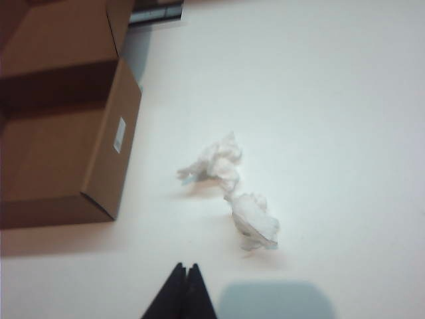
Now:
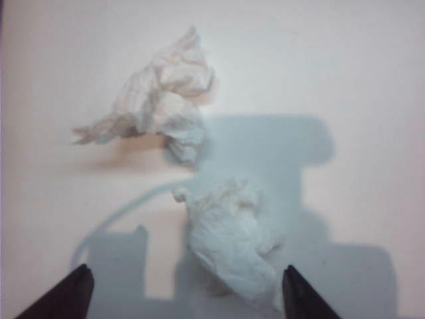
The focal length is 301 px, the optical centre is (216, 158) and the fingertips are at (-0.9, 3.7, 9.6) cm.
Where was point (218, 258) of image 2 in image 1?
[246, 214]
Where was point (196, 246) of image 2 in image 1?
[236, 210]
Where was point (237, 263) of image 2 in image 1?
[256, 216]
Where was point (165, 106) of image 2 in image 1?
[219, 162]
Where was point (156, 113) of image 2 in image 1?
[215, 166]
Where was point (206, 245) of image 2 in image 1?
[241, 209]
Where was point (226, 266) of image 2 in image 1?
[250, 217]
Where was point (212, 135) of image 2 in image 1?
[242, 179]
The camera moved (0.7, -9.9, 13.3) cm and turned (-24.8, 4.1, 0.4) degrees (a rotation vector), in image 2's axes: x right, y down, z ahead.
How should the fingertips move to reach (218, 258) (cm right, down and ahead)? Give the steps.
Match in image 1: (246, 214)
Lens distortion: small
Without the rotation = (246, 214) rotated by (24.8, -4.1, -0.4) degrees = (224, 81)
Disparity in y = 81 - 258 = -177 px
Pixels from centre = 81 - 158 = -77 px
Depth = (focal length × move down - pixels from centre × move ahead) / disparity = (301 × (-9.9) - (-77) × 13.3) / (-177) = (-2979.9 - (-1024.1)) / (-177) = -1955.8 / (-177) = 11.0 cm
Right of the camera = (x - centre x) × depth / focal length = (218 - 216) × 11.0 / 301 = 0.1 cm
Down from the camera = (y - centre y) × depth / focal length = (258 - 158) × 11.0 / 301 = 3.7 cm
Offset = (right, down, depth) - fingertips = (0.1, 3.7, 11.0) - (-0.9, 3.7, 9.6) = (1.0, 0.0, 1.4) cm
Is that point where the fingertips would close? maybe
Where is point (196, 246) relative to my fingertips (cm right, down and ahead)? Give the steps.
Match in image 1: (236, 210)
Lens distortion: small
Without the rotation = (236, 210) rotated by (24.8, -4.1, -0.4) degrees = (214, 77)
Disparity in y = 77 - 246 = -169 px
Pixels from centre = 77 - 158 = -81 px
Depth = (focal length × move down - pixels from centre × move ahead) / disparity = (301 × (-9.9) - (-81) × 13.3) / (-169) = (-2979.9 - (-1077.3)) / (-169) = -1902.6 / (-169) = 11.3 cm
Right of the camera = (x - centre x) × depth / focal length = (196 - 216) × 11.3 / 301 = -0.8 cm
Down from the camera = (y - centre y) × depth / focal length = (246 - 158) × 11.3 / 301 = 3.3 cm
Offset = (right, down, depth) - fingertips = (-0.8, 3.3, 11.3) - (-0.9, 3.7, 9.6) = (0.1, -0.4, 1.7) cm
Is that point where the fingertips would close? no
